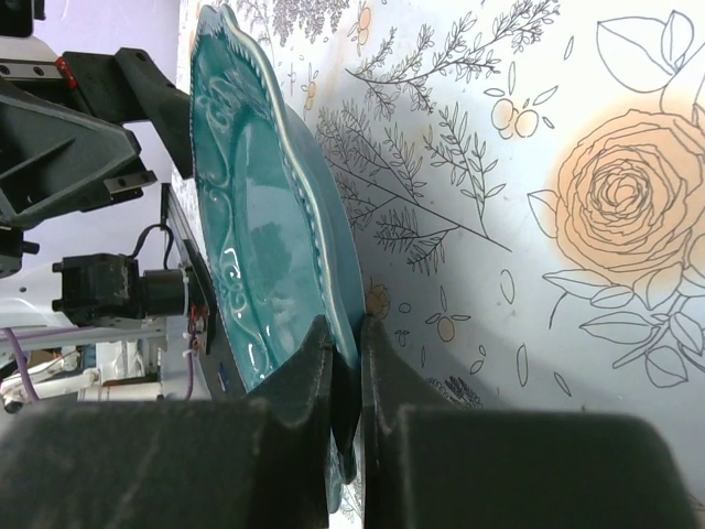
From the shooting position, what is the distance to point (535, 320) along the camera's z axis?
0.128m

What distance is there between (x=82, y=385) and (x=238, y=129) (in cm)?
151.8

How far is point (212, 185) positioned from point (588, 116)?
200mm

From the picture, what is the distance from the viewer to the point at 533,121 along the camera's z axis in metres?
0.127

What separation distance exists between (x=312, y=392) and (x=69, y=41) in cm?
76.8

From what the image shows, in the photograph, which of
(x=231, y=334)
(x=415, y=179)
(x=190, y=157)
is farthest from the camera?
(x=190, y=157)

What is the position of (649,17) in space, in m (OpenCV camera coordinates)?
(0.069, -0.058, 0.099)

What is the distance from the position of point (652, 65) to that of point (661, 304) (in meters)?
0.055

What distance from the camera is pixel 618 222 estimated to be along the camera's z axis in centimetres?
10.7

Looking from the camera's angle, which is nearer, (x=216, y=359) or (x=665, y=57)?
(x=665, y=57)

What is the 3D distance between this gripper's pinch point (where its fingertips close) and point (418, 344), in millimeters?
40

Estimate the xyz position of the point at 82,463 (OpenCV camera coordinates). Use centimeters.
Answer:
(-2.0, 1.4, 3.2)

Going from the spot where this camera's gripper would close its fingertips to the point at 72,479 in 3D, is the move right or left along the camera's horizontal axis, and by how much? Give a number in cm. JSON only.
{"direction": "left", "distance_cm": 1.9}

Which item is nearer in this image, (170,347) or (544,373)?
(544,373)

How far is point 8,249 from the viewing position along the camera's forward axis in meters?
0.344

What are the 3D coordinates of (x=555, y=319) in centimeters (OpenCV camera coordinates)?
(5.8, 1.4, 12.2)

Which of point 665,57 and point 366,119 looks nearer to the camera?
point 665,57

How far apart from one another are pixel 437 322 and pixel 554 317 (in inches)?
1.97

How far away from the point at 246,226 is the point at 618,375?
0.643 feet

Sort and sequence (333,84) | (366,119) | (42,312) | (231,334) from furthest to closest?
(42,312), (231,334), (333,84), (366,119)

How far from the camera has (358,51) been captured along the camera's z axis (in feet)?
0.685

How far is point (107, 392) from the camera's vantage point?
3.130 feet

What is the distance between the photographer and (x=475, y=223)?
0.147m

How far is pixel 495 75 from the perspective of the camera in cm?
13.8

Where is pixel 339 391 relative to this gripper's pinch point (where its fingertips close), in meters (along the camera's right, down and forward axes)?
(-0.002, 0.012, -0.039)

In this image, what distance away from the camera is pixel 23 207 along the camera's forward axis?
22.5 cm

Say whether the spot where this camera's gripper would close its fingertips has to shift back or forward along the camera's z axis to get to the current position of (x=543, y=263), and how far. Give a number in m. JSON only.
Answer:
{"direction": "back", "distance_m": 0.024}
